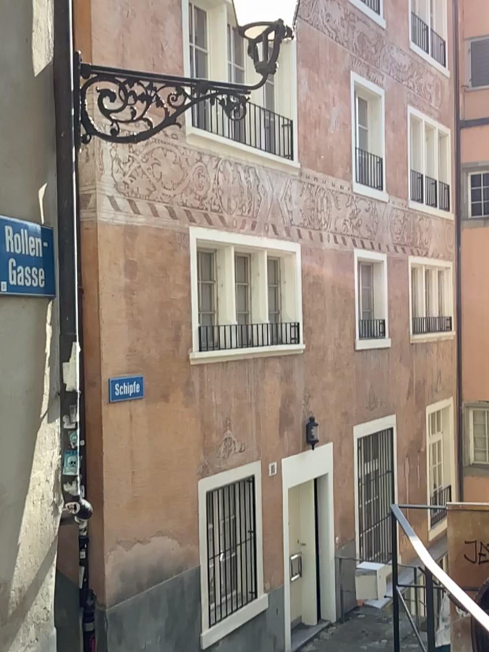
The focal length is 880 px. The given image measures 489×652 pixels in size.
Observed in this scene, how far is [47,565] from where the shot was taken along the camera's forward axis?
3810 mm

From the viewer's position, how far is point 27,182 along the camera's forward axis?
12.0 feet

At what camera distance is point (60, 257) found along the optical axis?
12.5ft

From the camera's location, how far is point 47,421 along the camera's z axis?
3794 millimetres

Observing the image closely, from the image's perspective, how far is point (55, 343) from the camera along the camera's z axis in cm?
384

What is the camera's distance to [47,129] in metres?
3.80
